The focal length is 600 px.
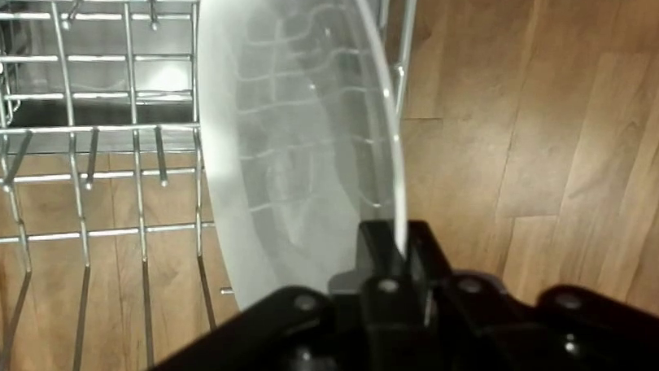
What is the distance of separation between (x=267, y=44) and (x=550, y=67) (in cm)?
102.9

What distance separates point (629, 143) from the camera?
1263mm

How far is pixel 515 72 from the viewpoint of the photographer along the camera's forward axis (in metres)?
1.13

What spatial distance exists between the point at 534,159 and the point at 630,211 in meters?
0.29

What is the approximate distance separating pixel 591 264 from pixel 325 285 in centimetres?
130.6

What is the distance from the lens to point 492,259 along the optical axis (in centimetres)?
129.9

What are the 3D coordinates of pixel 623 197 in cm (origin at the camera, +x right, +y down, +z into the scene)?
(62.6, 2.6, 131.8)

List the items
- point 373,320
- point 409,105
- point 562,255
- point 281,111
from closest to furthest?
point 373,320
point 281,111
point 409,105
point 562,255

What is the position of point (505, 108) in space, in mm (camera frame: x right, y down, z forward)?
(331, -145, 1156)

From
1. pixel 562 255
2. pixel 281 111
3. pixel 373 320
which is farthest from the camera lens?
pixel 562 255

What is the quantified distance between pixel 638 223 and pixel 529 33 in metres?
0.54

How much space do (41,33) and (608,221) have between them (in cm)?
116.9

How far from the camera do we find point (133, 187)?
1.03m

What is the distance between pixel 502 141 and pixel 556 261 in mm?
341

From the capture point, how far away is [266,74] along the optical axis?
9.17 inches

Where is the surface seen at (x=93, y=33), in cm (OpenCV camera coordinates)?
(-26.0, -16.8, 64.8)

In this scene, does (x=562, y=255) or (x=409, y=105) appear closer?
(x=409, y=105)

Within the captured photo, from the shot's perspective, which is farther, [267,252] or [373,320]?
[267,252]

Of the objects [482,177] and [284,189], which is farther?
[482,177]

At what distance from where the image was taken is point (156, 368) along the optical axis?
97mm

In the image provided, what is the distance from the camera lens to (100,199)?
102.7cm

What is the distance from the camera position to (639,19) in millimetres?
1150

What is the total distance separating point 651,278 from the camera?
1.44m
